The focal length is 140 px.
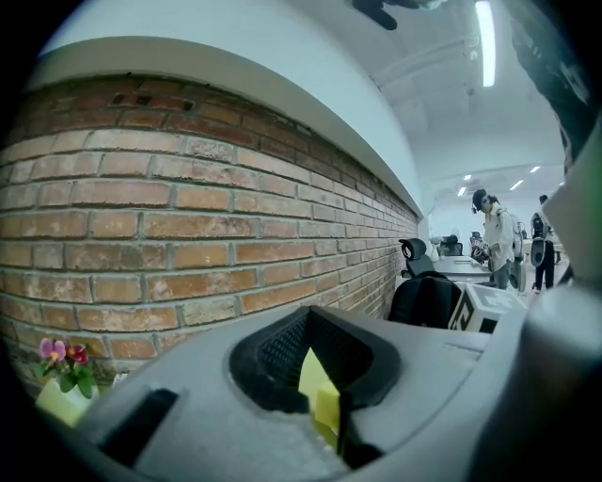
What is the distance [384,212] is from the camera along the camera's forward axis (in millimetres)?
899

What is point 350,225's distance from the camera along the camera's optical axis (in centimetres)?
58.9

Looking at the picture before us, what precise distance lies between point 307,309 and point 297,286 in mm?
303

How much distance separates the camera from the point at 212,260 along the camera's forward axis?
25.8 cm

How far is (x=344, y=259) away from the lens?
1.806ft

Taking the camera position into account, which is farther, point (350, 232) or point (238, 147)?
point (350, 232)

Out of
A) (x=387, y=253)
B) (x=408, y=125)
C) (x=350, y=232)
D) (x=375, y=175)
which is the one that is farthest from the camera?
(x=408, y=125)

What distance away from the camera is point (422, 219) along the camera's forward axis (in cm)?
207.6

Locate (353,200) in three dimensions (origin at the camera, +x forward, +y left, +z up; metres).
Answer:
(0.622, -0.226, 0.177)

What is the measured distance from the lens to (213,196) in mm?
263

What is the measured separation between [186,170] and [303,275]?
1.275 ft

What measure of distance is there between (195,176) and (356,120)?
22.27 inches

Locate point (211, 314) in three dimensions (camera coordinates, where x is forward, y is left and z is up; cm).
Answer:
(24.4, 19.3, -15.7)

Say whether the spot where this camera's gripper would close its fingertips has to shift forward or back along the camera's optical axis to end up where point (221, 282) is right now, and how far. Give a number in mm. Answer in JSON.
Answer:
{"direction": "forward", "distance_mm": 156}

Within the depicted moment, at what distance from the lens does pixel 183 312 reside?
210 millimetres

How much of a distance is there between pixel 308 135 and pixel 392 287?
113.7 centimetres

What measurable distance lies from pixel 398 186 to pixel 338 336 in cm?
114.9

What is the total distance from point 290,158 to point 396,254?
3.633ft

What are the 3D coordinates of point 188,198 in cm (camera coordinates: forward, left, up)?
(23.1, 22.9, 8.2)

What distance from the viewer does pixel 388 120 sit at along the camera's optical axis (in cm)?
90.4

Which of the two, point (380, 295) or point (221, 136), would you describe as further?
point (380, 295)

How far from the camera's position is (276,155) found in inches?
14.40

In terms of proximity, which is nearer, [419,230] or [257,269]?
[257,269]

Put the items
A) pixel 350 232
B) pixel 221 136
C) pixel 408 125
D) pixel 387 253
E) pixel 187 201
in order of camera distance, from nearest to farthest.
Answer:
1. pixel 187 201
2. pixel 221 136
3. pixel 350 232
4. pixel 387 253
5. pixel 408 125

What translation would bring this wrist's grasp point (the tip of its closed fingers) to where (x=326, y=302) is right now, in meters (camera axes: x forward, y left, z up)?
(0.359, -0.071, -0.169)

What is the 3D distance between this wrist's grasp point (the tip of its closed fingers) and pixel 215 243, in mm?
249

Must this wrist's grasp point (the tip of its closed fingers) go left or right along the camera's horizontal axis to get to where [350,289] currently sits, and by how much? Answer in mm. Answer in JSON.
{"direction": "right", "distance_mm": 189}
